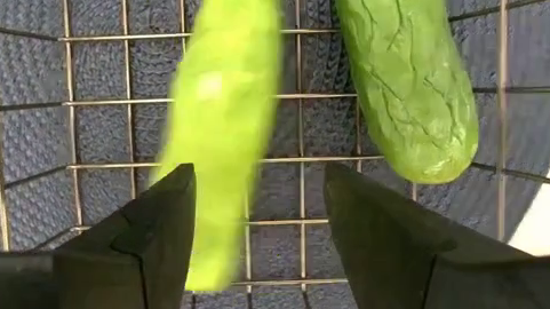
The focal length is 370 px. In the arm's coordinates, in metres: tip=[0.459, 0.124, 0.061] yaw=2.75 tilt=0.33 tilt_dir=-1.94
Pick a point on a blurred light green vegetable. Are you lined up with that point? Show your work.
Blurred light green vegetable: at (222, 101)
Where the gripper would land: (253, 167)
Offset right in the image ≈ -0.011 m
Offset up in the image ≈ 0.025 m
Image right, in the arm's axes = (cos(yaw), sin(yaw)) = (cos(2.75), sin(2.75)) = (-0.924, 0.382)
Image up, in the arm's axes = (-sin(yaw), cos(yaw)) = (-0.382, -0.924)
Move = offset right × image right + offset up × image up = -0.011 × (-0.924, 0.382) + 0.025 × (-0.382, -0.924) = (0.001, -0.027) m
Goal = tip + move = (0.459, 0.124) + (0.001, -0.027) = (0.460, 0.097) m
Distance to move = √(0.001² + (-0.027)²) = 0.027 m
Lined up (within 0.02 m)? 0.027 ≥ 0.02, so no
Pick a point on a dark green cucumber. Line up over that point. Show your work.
Dark green cucumber: at (399, 44)
Where the gripper would land: (253, 167)
Offset right in the image ≈ 0.050 m
Offset up in the image ≈ 0.043 m
Image right, in the arm's axes = (cos(yaw), sin(yaw)) = (cos(2.75), sin(2.75)) = (-0.924, 0.382)
Image up, in the arm's axes = (-sin(yaw), cos(yaw)) = (-0.382, -0.924)
Move = offset right × image right + offset up × image up = 0.050 × (-0.924, 0.382) + 0.043 × (-0.382, -0.924) = (-0.063, -0.021) m
Goal = tip + move = (0.459, 0.124) + (-0.063, -0.021) = (0.396, 0.103) m
Distance to move = √((-0.063)² + (-0.021)²) = 0.066 m
Lined up to begin with (within 0.02 m)? 0.066 ≥ 0.02, so no
